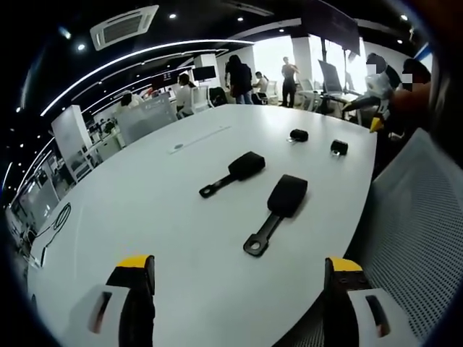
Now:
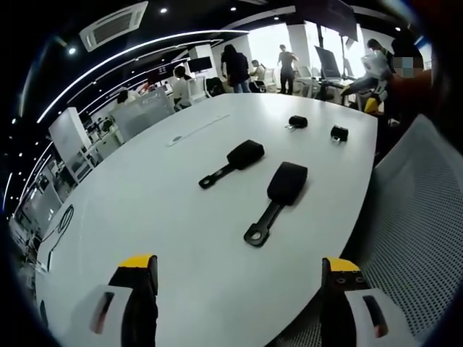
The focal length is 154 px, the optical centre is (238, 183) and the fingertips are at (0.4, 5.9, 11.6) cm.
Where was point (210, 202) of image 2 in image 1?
[209, 211]
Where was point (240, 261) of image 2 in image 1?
[238, 270]
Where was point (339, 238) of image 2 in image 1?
[337, 246]
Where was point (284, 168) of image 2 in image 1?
[285, 181]
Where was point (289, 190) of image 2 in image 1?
[289, 202]
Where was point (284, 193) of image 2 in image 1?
[284, 205]
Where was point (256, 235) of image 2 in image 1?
[255, 245]
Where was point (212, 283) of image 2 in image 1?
[209, 289]
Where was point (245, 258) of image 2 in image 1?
[243, 267]
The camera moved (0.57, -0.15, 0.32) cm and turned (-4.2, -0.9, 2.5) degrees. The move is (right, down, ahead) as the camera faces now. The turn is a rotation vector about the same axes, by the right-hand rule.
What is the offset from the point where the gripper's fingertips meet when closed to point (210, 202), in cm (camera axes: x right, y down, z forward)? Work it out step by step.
Match in image 1: (209, 211)
Lens distortion: small
With the camera's turn undone = (209, 211) rotated by (4.2, 0.9, -2.5) degrees = (213, 201)
Disparity in x = 213 - 210 = 3 px, too small to triangulate
Depth by eye ~ 27.6 cm
Right of the camera ~ -5.3 cm
Down from the camera ~ 3.4 cm
From the fingertips = (right, down, depth) - fingertips = (-5.3, 3.4, 27.6) - (0.4, 5.9, 11.6) = (-5.7, -2.5, 16.0) cm
Between the fingers? no
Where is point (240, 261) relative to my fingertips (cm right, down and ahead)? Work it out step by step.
Match in image 1: (238, 270)
Lens distortion: too large to triangulate
Depth by eye ~ 18.9 cm
Right of the camera ~ 0.2 cm
Down from the camera ~ 10.5 cm
From the fingertips = (right, down, depth) - fingertips = (0.2, 10.5, 18.9) - (0.4, 5.9, 11.6) = (-0.2, 4.6, 7.3) cm
Between the fingers? no
